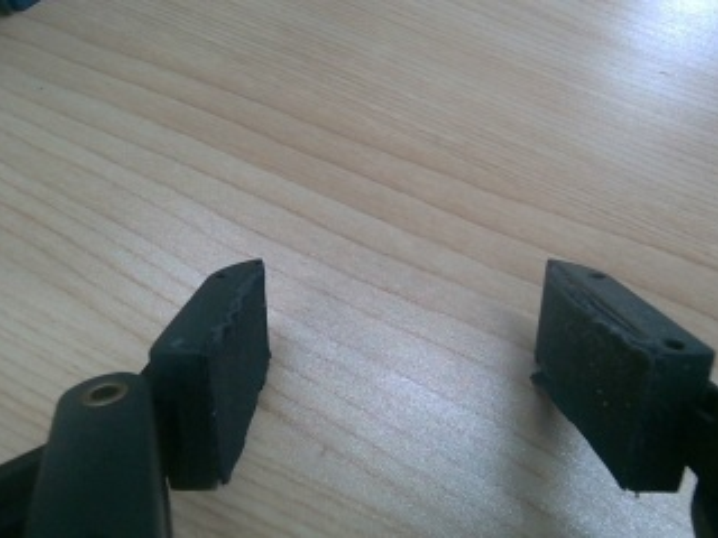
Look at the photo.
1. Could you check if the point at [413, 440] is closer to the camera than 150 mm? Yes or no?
yes
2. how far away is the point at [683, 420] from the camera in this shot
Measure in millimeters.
64
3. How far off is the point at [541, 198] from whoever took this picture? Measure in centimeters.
13.1
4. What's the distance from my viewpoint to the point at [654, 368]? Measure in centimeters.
6.3
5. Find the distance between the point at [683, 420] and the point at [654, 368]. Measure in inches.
0.4
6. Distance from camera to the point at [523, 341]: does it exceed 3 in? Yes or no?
yes
